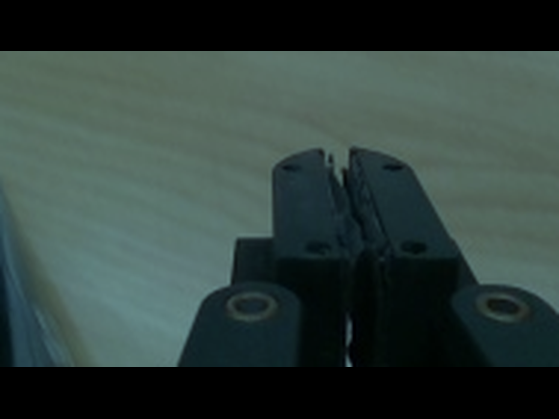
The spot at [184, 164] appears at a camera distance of 224 millimeters.
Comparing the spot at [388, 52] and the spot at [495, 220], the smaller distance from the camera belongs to the spot at [495, 220].
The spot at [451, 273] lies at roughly 76 millimeters from the camera.
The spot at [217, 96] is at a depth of 239 millimeters.
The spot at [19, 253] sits 216 millimeters from the camera.
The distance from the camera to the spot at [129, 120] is 242 millimeters.
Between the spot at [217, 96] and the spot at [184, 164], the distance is 32 millimeters.
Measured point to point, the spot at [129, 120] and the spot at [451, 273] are 188 millimeters apart.
